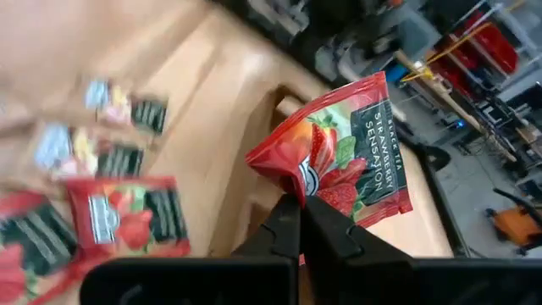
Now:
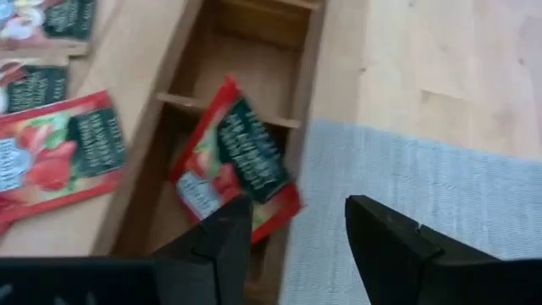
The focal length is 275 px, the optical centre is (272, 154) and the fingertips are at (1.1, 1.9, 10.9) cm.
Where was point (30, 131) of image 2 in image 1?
[117, 196]
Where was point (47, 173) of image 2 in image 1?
[134, 233]
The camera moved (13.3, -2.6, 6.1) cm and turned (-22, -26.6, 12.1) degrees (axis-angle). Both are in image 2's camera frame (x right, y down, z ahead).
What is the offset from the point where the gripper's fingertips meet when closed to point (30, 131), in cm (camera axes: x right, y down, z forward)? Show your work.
Same point in image 1: (117, 196)
Lens distortion: small
Corrected for the turn = (117, 196) rotated by (22, 26.6, -12.1) degrees = (259, 105)
Shift in x = 259 - 30 = 229 px
Pixels from centre = 259 - 272 = -13 px
Depth = (focal length * move right - pixels from centre * move ahead) / shift = (275 * 13.3 - (-13) * 6.1) / 229 = (3657.5 - (-79.3)) / 229 = 3736.8 / 229 = 16.3 cm
Right of the camera ≈ -14.5 cm
Down from the camera ≈ -1.4 cm
From the fingertips = (right, down, depth) - fingertips = (-14.5, -1.4, 16.3) - (1.1, 1.9, 10.9) = (-15.6, -3.3, 5.4) cm
Between the fingers? no
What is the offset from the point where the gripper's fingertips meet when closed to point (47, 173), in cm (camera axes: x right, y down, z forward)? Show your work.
Same point in image 1: (134, 233)
Lens distortion: small
Corrected for the turn = (134, 233) rotated by (22, 26.6, -12.1) degrees = (281, 133)
Shift in x = 281 - 47 = 234 px
Pixels from centre = 281 - 272 = 9 px
Depth = (focal length * move right - pixels from centre * move ahead) / shift = (275 * 13.3 - 9 * 6.1) / 234 = (3657.5 - 54.9) / 234 = 3602.6 / 234 = 15.4 cm
Right of the camera ≈ -12.8 cm
Down from the camera ≈ 1.1 cm
From the fingertips = (right, down, depth) - fingertips = (-12.8, 1.1, 15.4) - (1.1, 1.9, 10.9) = (-13.9, -0.8, 4.5) cm
Between the fingers? no
